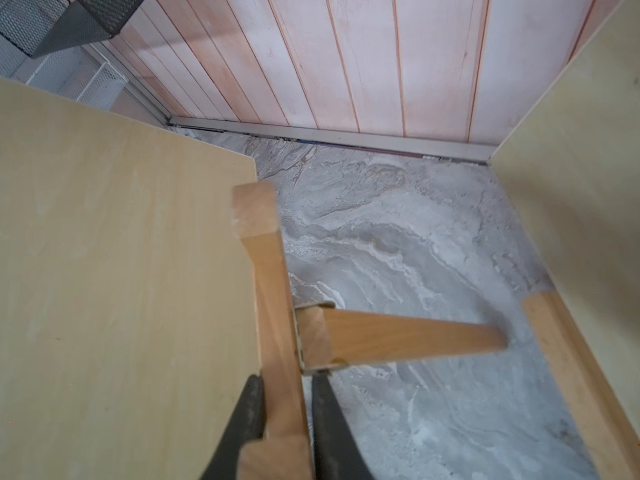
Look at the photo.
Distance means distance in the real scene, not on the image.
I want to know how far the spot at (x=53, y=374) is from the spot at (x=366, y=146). About 15 in.
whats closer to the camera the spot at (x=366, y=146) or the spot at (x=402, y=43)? The spot at (x=402, y=43).
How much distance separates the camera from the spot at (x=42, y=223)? About 5 in.
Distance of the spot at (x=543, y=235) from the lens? About 9 in.
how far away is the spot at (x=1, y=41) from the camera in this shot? About 14 in.
